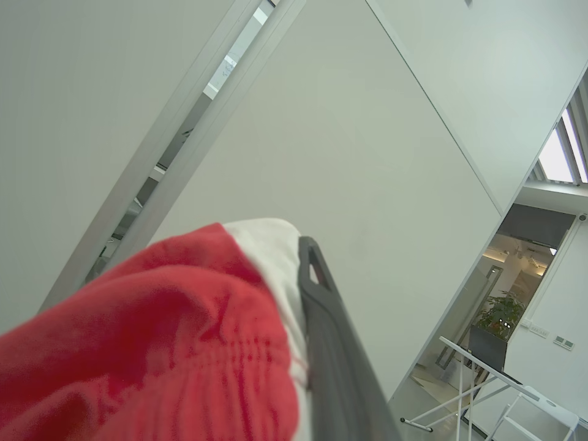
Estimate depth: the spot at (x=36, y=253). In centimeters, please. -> 43.6
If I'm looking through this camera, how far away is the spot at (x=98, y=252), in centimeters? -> 47.9
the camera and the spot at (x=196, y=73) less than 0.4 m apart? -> no
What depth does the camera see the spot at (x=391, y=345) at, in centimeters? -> 89.0
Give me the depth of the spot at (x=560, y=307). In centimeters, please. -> 272.7
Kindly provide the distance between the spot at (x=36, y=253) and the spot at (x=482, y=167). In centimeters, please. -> 102.0
